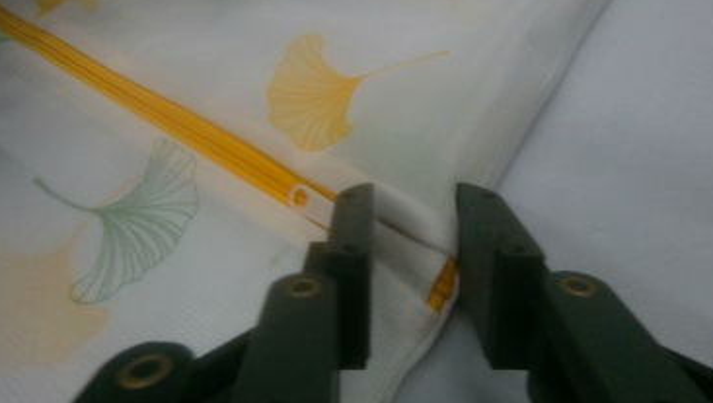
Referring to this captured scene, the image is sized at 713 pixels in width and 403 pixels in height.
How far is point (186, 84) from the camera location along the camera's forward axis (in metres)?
0.162

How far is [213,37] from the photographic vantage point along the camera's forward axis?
17.3 cm

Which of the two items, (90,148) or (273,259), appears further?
(90,148)

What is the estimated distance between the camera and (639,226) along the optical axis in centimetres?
11.3

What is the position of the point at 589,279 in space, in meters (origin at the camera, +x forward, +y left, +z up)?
(0.069, -0.039, -0.013)

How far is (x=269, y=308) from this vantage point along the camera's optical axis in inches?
2.58

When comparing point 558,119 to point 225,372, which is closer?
point 225,372

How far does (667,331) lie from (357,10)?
0.489ft

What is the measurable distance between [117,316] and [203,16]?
13.3cm

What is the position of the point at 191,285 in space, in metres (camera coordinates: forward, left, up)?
(0.101, 0.038, -0.020)

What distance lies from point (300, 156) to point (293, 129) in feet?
0.045

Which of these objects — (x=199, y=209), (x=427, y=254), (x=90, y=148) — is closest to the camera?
(x=427, y=254)

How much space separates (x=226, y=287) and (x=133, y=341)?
2.4 centimetres

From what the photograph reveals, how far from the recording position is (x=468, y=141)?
11.2 centimetres

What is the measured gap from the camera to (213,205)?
0.119m

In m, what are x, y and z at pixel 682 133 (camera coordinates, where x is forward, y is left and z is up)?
(0.123, -0.099, 0.021)

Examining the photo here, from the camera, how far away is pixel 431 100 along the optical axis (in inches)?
4.91

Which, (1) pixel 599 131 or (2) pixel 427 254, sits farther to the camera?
(1) pixel 599 131

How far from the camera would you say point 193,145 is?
0.137 meters

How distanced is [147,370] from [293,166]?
0.071m

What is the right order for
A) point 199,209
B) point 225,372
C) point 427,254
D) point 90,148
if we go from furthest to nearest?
point 90,148 > point 199,209 > point 427,254 > point 225,372

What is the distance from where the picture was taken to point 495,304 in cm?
7.4
